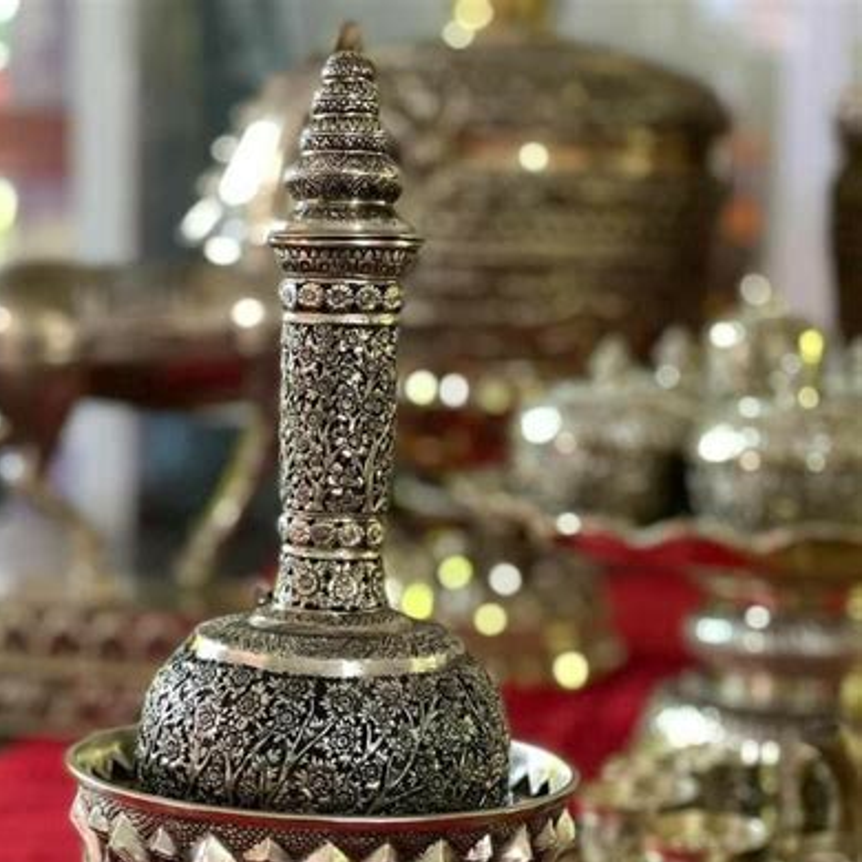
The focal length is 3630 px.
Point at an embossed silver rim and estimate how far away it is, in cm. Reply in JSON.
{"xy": [120, 754], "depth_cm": 109.7}
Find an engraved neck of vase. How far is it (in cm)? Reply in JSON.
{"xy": [341, 350], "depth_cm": 104.6}
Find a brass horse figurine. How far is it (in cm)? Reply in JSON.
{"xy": [49, 374], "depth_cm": 216.0}
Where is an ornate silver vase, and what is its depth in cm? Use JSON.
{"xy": [314, 854], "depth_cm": 101.2}
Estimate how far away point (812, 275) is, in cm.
294.0
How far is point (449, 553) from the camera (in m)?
2.239
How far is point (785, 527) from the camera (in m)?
1.641
